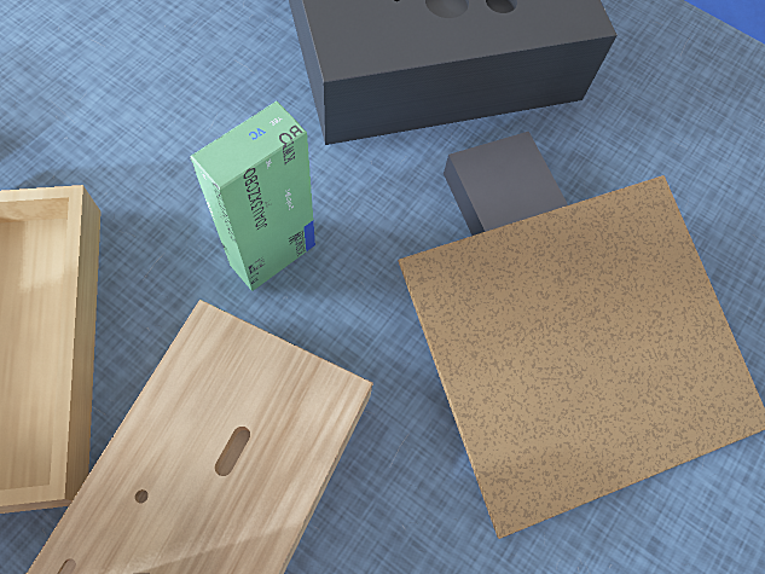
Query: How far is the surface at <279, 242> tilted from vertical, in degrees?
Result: 0°
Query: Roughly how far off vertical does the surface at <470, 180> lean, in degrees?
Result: 90°
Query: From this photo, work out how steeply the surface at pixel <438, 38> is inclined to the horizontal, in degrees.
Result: 0°
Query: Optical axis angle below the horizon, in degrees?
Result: 68°
